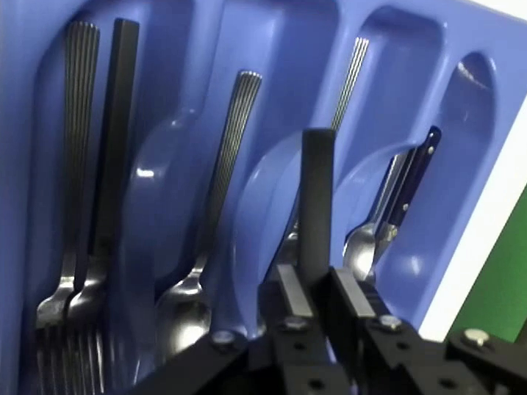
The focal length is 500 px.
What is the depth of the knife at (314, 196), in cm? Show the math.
Physical span: about 5.1 cm
Edges: (312, 287), (317, 129)
Apparent span = sqrt((317 - 312)^2 + (287 - 129)^2) = 158 px
Distance = focal length * physical span / apparent span = 500 * 5.1 / 158 = 16.1 cm
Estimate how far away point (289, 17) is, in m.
0.241
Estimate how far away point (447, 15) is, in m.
0.239
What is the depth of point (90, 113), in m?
0.228
